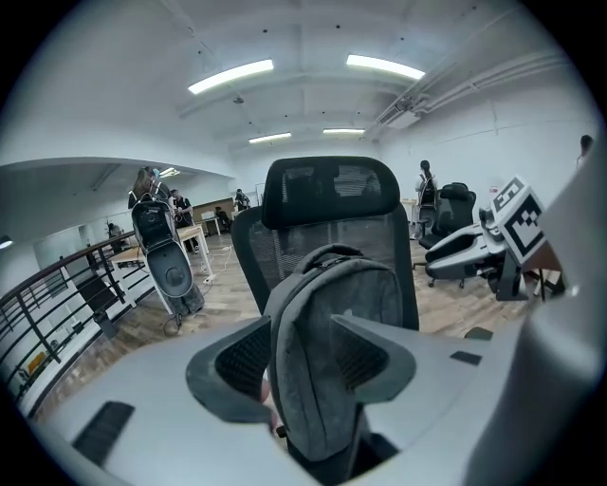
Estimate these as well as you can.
(1) Looking at this photo, what's the depth of point (228, 194)? Report lengths in metres. Return JSON.
Solution: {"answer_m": 5.18}
(2) Estimate the distance between the camera and point (318, 113). Report lengths in metres. Return JSON.
Solution: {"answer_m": 3.28}
(3) Judging from the image, how far is point (299, 111) from point (193, 199)? Report lengths in metres. Return JSON.
Solution: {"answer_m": 5.31}
